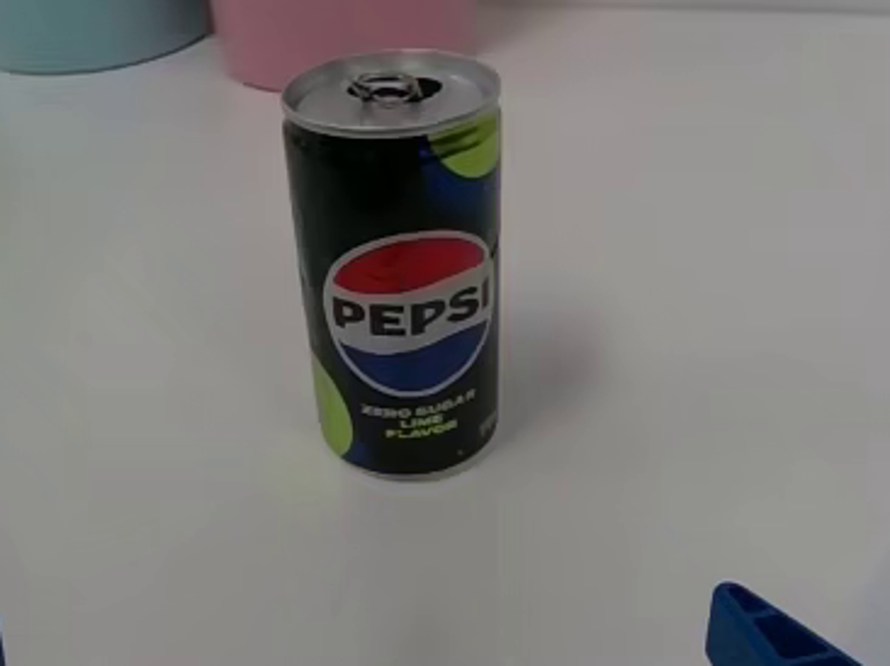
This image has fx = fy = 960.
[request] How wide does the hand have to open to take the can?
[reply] 0.05 metres.
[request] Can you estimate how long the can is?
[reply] 0.11 metres.
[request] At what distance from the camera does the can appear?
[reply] 0.21 metres.
